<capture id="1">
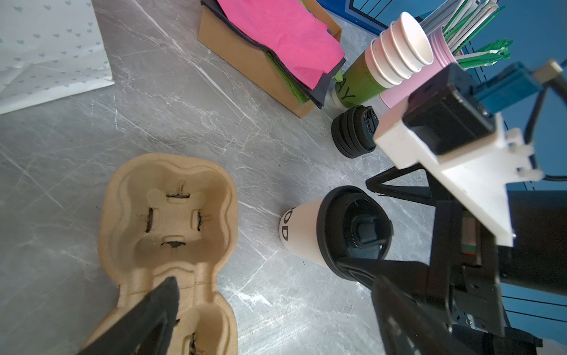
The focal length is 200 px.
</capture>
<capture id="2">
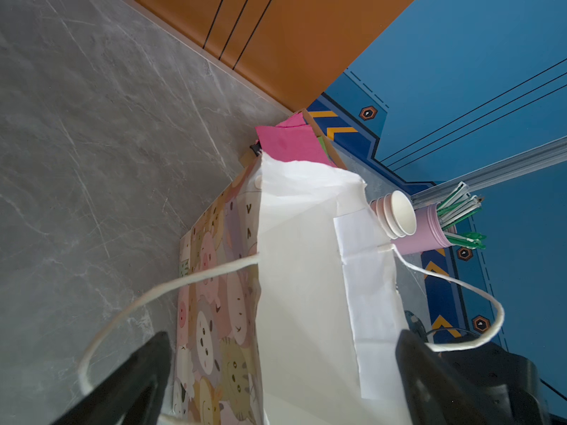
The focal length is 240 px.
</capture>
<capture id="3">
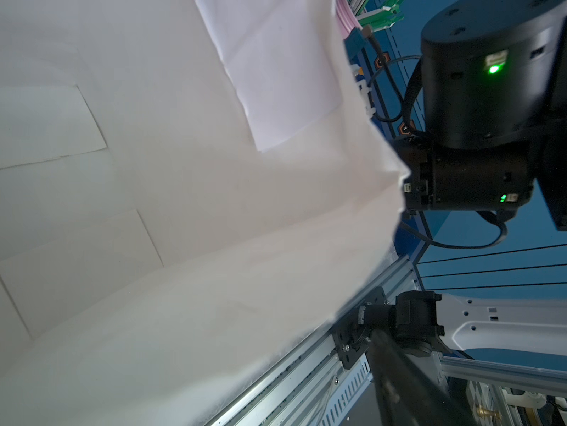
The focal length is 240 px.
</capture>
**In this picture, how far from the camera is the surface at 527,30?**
10.4 cm

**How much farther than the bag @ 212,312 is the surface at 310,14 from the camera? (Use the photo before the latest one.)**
23.9 cm

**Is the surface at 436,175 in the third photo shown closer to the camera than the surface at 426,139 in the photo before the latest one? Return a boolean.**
true

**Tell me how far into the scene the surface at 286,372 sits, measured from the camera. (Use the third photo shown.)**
34.9 cm

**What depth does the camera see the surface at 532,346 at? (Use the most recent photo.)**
30.5 cm

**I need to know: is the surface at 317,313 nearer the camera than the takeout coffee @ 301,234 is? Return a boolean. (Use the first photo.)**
false

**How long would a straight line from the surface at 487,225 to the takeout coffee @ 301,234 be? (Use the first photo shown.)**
15.5 cm

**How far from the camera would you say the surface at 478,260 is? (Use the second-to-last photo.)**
73.5 cm

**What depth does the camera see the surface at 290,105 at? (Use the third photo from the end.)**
34.6 cm

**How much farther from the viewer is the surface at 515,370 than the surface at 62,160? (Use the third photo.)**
36.6 cm

